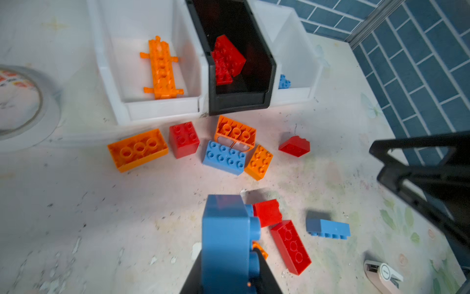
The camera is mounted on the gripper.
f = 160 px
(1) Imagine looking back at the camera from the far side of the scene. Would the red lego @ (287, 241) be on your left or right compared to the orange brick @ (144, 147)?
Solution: left
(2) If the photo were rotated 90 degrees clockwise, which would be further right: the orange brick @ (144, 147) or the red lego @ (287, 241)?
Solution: the orange brick
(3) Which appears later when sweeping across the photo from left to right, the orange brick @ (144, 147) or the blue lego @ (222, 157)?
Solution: the blue lego
